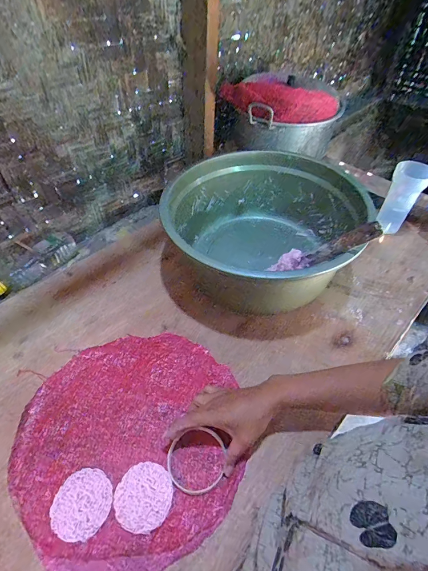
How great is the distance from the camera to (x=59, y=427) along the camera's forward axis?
1.670 ft

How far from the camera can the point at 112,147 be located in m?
0.88

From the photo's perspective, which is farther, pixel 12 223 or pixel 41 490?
pixel 12 223

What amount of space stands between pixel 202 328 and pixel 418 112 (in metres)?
1.80

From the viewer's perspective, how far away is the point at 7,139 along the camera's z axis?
69.1 cm

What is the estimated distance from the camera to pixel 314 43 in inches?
44.89

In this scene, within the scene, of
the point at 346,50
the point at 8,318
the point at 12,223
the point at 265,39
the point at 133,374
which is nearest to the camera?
the point at 133,374

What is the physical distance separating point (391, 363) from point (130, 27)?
87.5cm

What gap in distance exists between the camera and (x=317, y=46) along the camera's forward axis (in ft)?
3.80

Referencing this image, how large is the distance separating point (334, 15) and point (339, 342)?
114.2cm

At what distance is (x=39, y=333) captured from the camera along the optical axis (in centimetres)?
63.4

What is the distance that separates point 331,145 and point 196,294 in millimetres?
1228

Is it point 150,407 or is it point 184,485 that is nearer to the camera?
point 184,485

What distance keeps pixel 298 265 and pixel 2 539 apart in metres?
0.60

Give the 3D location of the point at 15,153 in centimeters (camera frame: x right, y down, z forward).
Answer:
(-44.2, -29.2, 71.6)

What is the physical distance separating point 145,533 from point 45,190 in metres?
0.76

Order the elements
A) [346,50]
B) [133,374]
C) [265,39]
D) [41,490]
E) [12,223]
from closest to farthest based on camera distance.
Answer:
[41,490]
[133,374]
[12,223]
[265,39]
[346,50]

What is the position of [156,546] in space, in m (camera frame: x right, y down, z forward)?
(-0.074, 0.336, 0.414)

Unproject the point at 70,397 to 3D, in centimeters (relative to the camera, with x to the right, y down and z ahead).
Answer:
(-24.2, 18.8, 54.2)

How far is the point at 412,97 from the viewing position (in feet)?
5.63

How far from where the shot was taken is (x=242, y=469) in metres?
0.48

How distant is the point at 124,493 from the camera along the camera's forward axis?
44.4cm

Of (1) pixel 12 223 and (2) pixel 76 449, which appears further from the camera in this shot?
(1) pixel 12 223
